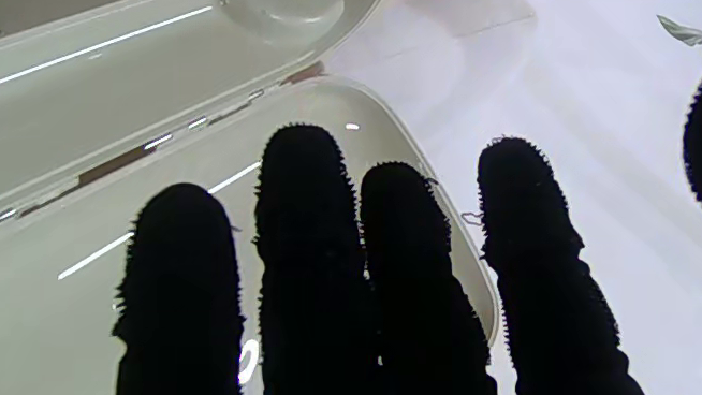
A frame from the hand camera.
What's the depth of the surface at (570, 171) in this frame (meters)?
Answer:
0.58
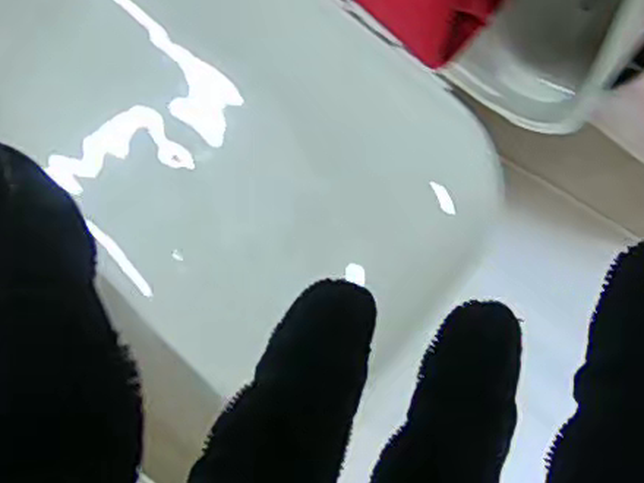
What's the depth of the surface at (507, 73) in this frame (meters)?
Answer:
0.27
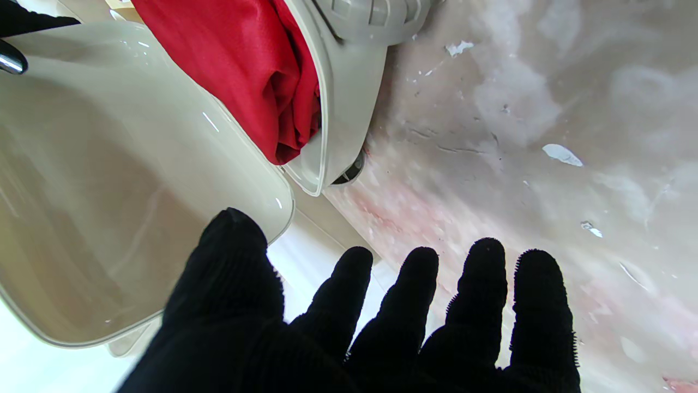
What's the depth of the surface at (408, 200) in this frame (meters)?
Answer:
0.27
